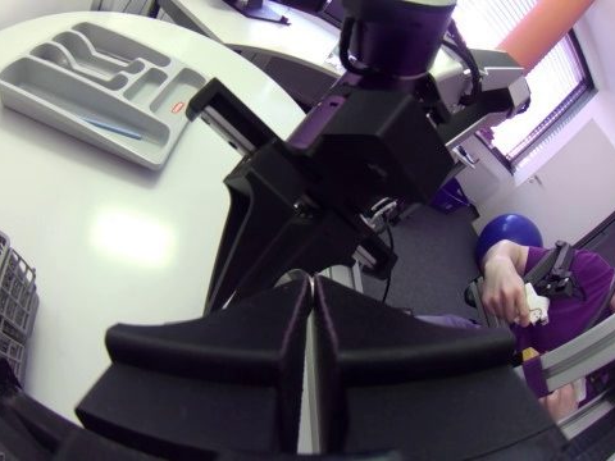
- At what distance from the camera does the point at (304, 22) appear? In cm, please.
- 144.1 cm.
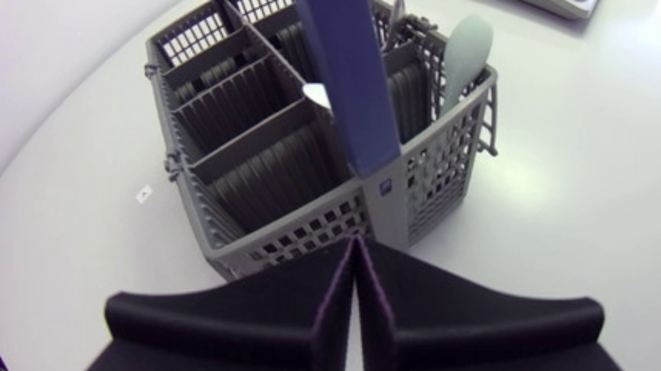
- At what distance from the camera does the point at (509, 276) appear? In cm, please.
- 20.3 cm.
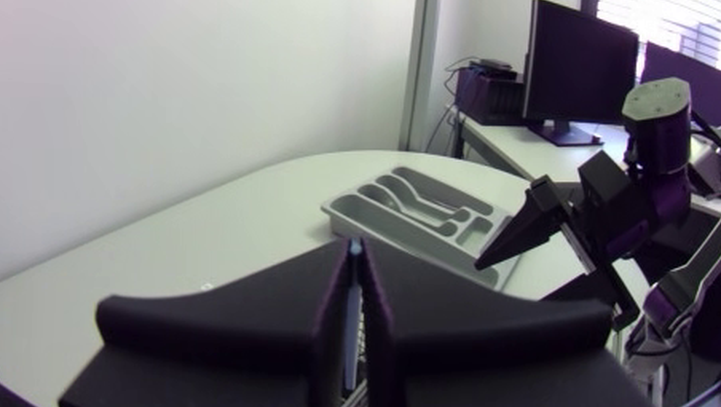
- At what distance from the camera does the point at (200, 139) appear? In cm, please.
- 74.9 cm.
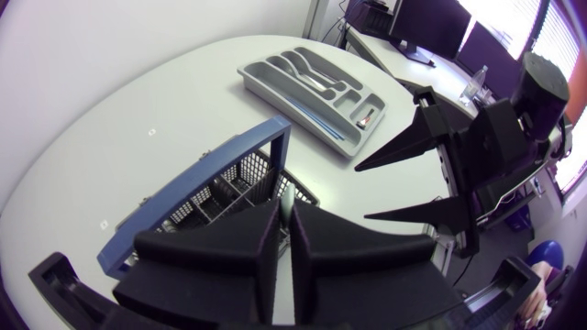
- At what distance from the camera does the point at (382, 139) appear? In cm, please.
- 51.5 cm.
